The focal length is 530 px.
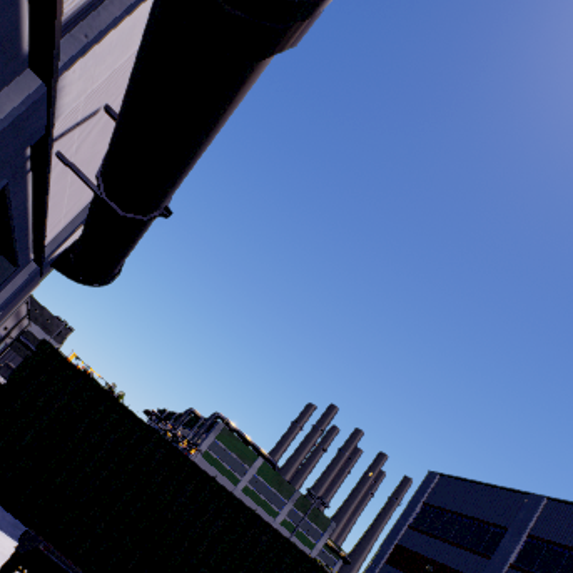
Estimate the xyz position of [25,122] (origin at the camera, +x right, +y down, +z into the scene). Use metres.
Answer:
(-2.51, -1.51, 5.15)

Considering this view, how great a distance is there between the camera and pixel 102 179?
755cm

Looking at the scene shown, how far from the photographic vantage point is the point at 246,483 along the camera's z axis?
240ft

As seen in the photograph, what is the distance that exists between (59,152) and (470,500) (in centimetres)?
3217

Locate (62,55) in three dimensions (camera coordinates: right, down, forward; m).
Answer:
(-2.09, -2.06, 5.10)

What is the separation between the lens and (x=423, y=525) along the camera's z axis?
109 ft

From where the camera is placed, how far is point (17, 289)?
11.7 m

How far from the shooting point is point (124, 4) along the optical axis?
5.46 m

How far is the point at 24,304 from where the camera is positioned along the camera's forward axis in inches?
1328

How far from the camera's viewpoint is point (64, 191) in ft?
31.5

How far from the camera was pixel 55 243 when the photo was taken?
1228 centimetres

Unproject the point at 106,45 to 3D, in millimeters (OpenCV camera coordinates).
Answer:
(-1820, -2307, 5539)

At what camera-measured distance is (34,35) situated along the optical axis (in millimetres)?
4467
